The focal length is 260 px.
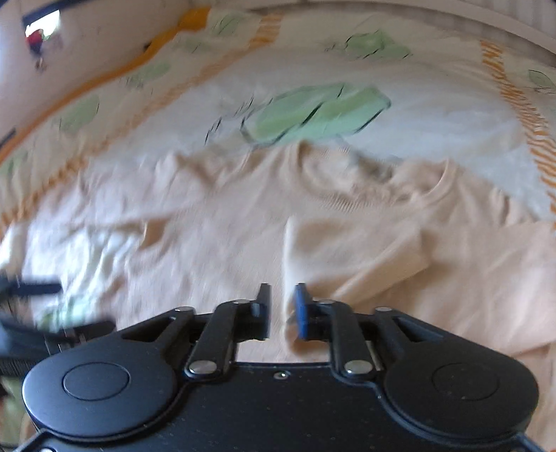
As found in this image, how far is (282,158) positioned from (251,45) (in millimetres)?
801

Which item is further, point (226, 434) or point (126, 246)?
point (126, 246)

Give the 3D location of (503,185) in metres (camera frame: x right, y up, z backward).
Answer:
(0.272, 0.051, -0.229)

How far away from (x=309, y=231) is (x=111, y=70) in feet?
3.64

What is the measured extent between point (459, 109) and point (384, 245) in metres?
0.36

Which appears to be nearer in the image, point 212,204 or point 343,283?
point 343,283

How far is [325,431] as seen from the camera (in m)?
0.04

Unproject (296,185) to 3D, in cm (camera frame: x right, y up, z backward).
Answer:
(2.0, 4.3, -27.7)

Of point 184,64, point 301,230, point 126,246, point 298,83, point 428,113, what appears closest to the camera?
point 301,230

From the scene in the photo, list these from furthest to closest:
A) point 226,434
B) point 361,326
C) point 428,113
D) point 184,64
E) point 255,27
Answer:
point 255,27
point 184,64
point 428,113
point 361,326
point 226,434

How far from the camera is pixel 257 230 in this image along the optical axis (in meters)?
0.24

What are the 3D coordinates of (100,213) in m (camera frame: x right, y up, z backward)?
(-0.248, 0.018, -0.307)

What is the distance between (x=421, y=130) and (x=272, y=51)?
0.65m

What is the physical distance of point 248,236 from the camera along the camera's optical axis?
0.24m

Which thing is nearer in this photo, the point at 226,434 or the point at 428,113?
the point at 226,434

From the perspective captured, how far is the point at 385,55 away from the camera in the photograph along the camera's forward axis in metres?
0.62

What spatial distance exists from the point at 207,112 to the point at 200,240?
0.34 m

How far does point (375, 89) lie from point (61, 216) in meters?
0.60

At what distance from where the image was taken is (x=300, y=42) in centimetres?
78.2

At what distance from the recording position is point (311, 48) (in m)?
0.71

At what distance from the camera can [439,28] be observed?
616mm

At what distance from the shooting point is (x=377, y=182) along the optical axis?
0.25m

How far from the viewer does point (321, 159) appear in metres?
0.30
